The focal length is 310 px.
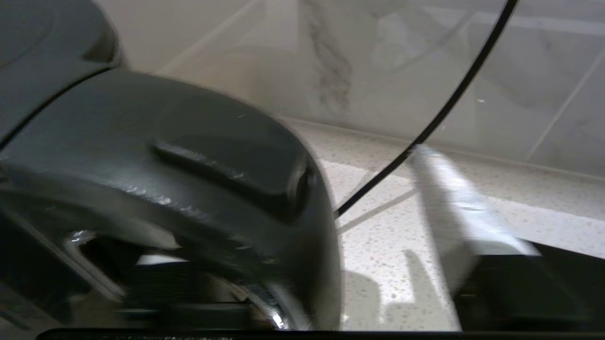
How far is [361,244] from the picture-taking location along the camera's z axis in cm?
32.8

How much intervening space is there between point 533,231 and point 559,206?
0.131 ft

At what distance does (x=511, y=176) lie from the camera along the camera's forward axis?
0.344m

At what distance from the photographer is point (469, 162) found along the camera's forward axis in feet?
1.220

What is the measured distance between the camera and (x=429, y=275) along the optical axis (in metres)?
0.302

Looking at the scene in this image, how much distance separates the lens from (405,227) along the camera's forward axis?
0.344m

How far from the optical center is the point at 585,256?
0.306 m

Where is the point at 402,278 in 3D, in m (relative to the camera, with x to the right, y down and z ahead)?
(0.098, 0.104, 0.300)

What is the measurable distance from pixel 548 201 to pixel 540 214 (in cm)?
1.7

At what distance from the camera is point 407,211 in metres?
0.359

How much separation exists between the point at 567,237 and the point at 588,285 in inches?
1.84

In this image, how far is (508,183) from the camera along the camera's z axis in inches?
13.48

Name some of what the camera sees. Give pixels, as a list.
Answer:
- electric kettle [189, 179]

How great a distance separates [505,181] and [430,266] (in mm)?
135

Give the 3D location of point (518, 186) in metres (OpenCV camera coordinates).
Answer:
(0.238, 0.015, 0.337)
